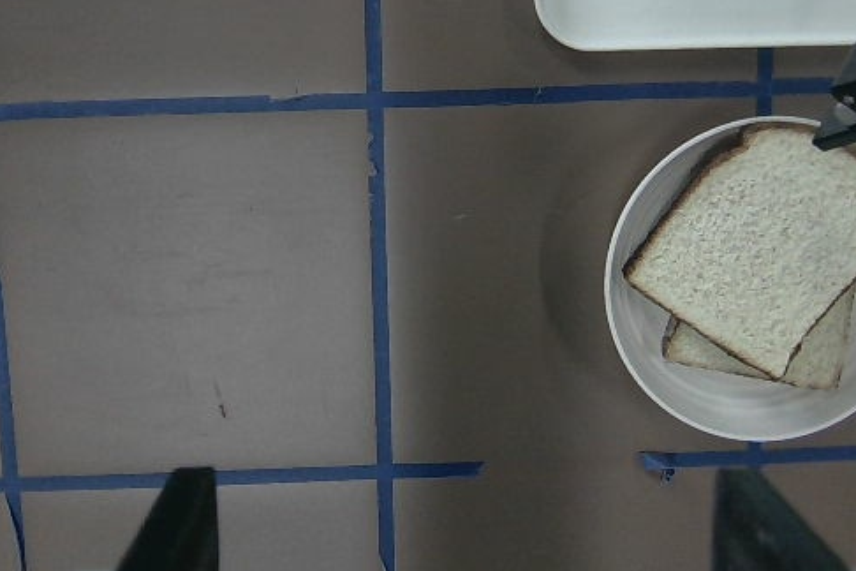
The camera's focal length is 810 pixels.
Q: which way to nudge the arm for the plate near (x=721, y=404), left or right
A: Right
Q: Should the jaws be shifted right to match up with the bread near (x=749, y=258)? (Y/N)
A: Y
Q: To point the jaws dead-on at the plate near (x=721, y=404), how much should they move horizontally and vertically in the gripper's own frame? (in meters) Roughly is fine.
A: 0.19 meters to the right / 0.11 meters down
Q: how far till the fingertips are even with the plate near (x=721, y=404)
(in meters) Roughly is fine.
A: ~0.35 meters
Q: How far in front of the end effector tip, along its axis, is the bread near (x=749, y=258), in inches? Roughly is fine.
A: ~13 inches
